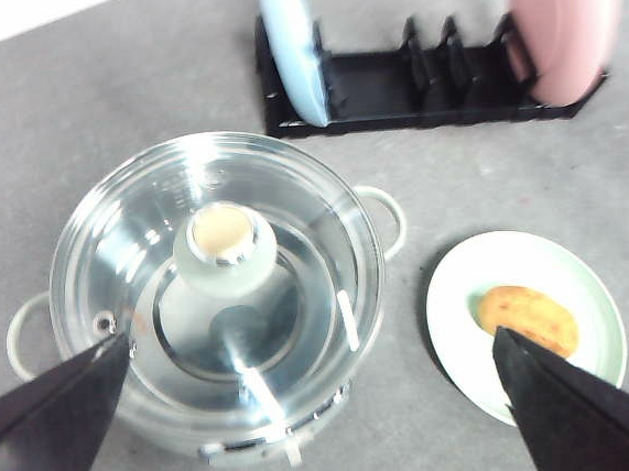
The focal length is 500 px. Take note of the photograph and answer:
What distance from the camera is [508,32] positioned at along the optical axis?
2.092 feet

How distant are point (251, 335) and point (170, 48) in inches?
16.05

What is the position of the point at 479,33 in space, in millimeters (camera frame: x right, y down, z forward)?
(242, -297, 729)

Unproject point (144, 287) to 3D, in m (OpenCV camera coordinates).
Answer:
(-0.150, 0.046, 0.447)

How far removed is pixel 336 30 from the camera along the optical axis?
70.7 cm

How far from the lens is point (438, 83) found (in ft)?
2.13

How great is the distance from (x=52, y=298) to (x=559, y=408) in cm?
34.8

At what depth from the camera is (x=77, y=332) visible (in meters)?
0.35

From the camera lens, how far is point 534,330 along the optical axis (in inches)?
18.60

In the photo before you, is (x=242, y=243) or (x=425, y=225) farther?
(x=425, y=225)

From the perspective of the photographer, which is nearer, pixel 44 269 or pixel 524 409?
pixel 524 409

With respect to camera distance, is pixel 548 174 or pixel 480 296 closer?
pixel 480 296

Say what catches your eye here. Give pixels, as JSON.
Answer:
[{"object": "glass lid", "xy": [217, 281]}]

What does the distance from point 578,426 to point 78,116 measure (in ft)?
2.06

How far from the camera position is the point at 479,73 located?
66.9 cm

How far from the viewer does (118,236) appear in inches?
15.67

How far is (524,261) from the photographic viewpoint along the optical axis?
567 mm

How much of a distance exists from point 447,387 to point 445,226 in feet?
0.60
